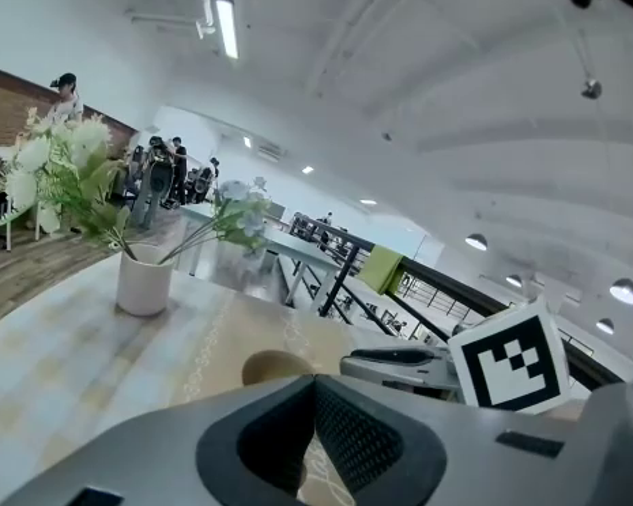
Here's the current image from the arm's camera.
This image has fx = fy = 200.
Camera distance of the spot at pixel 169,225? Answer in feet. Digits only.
9.8
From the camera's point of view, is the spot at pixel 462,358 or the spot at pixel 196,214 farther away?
spot at pixel 196,214
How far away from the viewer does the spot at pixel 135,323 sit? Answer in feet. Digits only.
0.7
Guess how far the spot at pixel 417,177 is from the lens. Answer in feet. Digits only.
13.1
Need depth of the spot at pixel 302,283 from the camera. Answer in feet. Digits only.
8.2
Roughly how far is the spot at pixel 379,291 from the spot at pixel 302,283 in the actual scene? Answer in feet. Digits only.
4.7
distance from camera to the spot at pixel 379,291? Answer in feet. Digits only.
3.8
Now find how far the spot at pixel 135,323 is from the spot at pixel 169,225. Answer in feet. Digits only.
11.8
